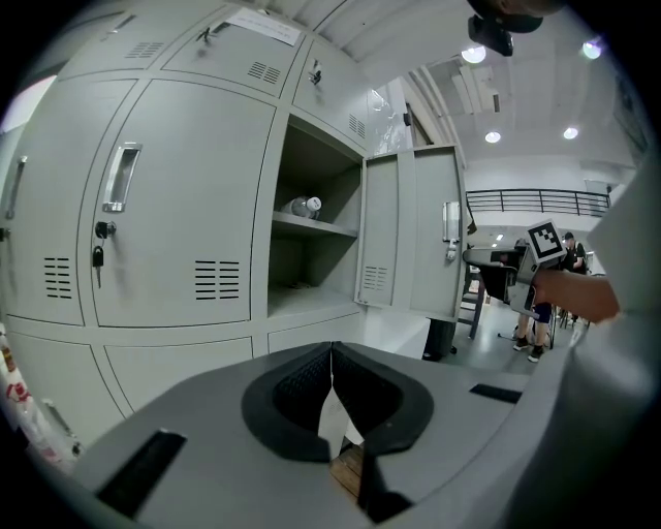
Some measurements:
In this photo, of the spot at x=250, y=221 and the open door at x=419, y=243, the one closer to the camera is the spot at x=250, y=221.
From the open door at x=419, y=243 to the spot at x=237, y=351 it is 45.4 cm.
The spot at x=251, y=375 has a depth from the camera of 6.3 cm.
